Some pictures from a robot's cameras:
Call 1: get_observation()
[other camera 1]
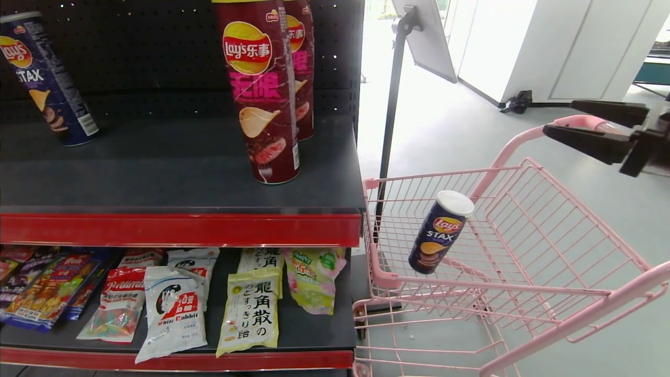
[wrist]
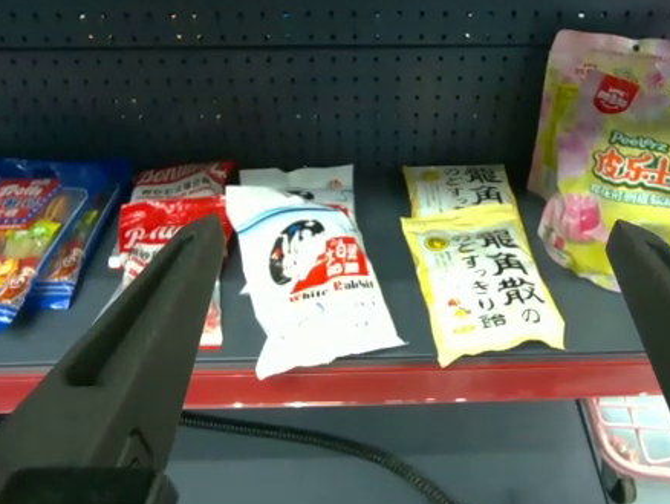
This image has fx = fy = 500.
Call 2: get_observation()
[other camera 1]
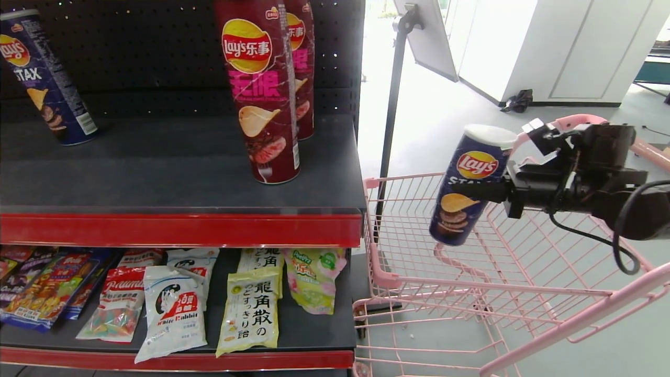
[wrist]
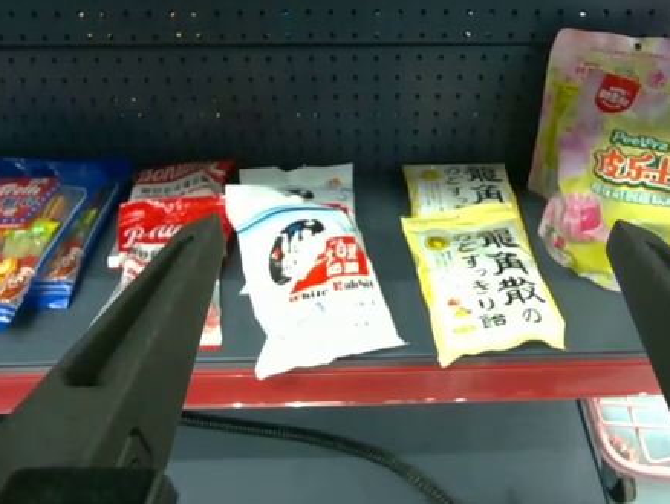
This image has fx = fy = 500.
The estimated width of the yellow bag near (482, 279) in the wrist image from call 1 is 114 millimetres.
